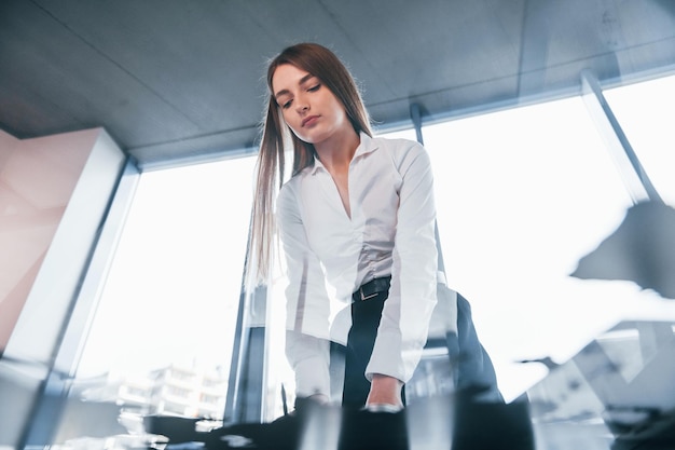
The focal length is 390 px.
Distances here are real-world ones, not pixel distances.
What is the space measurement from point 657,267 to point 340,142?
671 mm

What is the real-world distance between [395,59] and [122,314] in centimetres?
110

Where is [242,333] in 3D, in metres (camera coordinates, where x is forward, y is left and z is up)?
(0.92, 0.23, -0.26)

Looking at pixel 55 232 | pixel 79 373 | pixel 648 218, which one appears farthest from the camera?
pixel 55 232

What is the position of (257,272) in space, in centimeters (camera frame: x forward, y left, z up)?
(93, 19, -11)

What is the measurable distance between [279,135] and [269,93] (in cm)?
16

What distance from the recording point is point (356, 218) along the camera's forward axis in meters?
0.79

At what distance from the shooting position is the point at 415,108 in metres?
1.13

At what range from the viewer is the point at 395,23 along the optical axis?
4.17ft

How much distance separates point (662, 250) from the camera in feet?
2.40

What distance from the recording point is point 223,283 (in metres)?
1.01

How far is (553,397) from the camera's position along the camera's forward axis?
2.03 ft

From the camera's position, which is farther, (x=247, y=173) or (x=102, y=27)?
(x=102, y=27)

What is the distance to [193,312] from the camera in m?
1.01

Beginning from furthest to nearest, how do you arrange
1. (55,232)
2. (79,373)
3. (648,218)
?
(55,232) → (79,373) → (648,218)

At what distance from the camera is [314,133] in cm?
88

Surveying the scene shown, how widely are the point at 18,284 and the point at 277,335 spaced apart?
2.80 ft

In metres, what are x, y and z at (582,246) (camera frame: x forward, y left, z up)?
(0.81, -0.51, -0.04)

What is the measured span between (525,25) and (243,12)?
35.9 inches

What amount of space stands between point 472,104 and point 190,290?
3.12ft

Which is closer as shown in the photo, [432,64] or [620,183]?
[620,183]

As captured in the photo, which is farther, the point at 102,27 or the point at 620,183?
the point at 102,27

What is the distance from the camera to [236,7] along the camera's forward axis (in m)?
1.34
